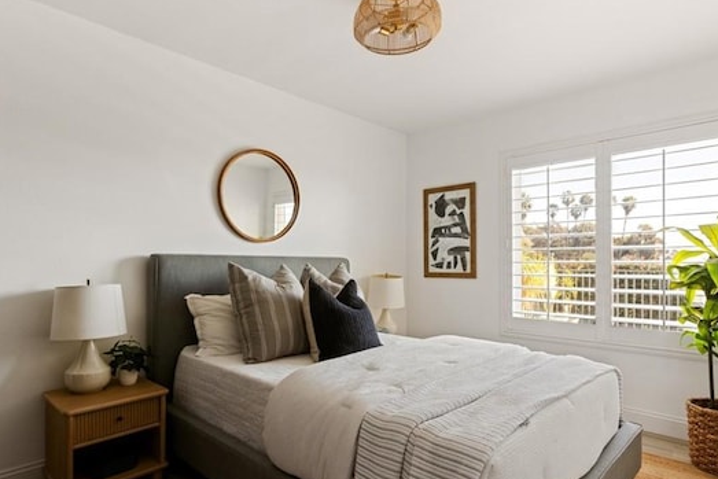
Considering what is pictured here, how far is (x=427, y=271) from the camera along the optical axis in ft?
14.0

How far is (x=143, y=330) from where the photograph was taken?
2517mm

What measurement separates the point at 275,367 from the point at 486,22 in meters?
2.17

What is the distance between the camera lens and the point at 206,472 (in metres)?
2.00

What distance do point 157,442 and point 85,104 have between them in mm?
1865

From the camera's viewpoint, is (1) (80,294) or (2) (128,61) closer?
(1) (80,294)

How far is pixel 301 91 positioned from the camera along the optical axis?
11.0 feet

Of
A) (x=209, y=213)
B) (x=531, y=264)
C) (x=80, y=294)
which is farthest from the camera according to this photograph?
(x=531, y=264)

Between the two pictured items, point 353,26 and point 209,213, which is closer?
point 353,26

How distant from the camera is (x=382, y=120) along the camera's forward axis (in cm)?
403

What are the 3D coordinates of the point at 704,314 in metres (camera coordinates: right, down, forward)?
(1.99, 0.44, 2.50)

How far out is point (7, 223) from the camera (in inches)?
81.5

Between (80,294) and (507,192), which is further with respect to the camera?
(507,192)

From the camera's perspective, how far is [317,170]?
361 cm

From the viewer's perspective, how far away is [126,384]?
2.21m

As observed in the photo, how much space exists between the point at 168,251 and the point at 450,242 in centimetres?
251

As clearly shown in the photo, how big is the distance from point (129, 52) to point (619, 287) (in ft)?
11.8

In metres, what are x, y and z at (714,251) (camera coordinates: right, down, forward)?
(2.11, 0.08, 2.60)

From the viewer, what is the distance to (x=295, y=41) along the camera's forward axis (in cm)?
261

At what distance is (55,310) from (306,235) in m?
1.86

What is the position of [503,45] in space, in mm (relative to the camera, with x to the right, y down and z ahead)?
(872, -1171, 2663)

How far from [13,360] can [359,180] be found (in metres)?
2.82

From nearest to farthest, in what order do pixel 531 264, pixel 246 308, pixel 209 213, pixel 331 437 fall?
pixel 331 437, pixel 246 308, pixel 209 213, pixel 531 264
